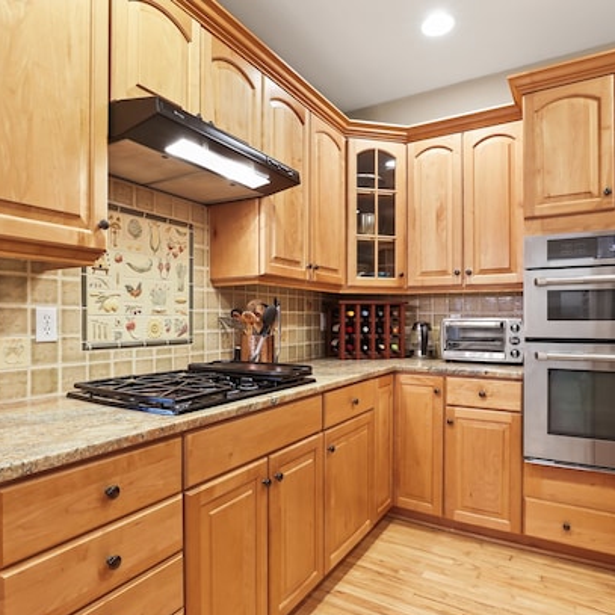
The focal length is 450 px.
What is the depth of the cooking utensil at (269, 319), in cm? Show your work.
Endpoints: (273, 304), (265, 335)
Actual span ~ 15.3 cm
Span in the image = sqrt((273 - 265)**2 + (335 - 304)**2) = 32 px
Distance = focal length * actual span / span in the image = 450 * 15.3 / 32 = 215.2 cm
